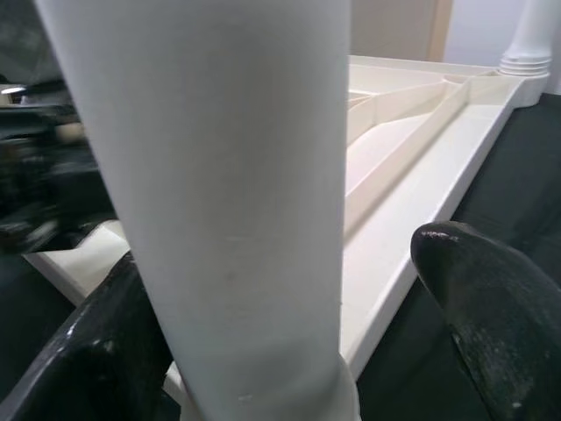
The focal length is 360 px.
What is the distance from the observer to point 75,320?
6.0cm

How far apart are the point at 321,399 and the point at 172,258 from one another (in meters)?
0.04

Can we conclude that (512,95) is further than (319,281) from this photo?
Yes

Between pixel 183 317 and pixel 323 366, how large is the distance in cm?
3.0

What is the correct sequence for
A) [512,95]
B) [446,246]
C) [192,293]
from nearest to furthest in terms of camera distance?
[192,293] → [446,246] → [512,95]

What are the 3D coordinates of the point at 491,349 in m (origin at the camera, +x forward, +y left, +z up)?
(0.066, -0.039, -0.027)

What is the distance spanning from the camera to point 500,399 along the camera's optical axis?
63mm

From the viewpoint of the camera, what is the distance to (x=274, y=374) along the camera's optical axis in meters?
0.06

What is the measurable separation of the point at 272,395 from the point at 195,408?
18mm

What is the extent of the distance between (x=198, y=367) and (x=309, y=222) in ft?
0.11

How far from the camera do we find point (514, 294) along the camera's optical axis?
0.205 feet

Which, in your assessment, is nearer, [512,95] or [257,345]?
[257,345]

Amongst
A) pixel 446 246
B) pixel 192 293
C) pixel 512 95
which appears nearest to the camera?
pixel 192 293

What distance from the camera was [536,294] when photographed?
0.06 m

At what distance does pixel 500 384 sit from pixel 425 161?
0.940 ft

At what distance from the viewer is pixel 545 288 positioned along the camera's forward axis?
6.2cm

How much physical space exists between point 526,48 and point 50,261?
0.57 metres

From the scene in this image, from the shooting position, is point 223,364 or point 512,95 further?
point 512,95

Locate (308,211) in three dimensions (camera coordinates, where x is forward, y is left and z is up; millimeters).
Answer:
(57, -5, -1)

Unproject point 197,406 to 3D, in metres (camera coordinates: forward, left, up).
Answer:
(0.071, 0.017, -0.041)

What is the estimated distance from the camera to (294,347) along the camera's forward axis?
64 millimetres

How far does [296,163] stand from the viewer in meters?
0.05

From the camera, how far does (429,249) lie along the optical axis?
0.09m
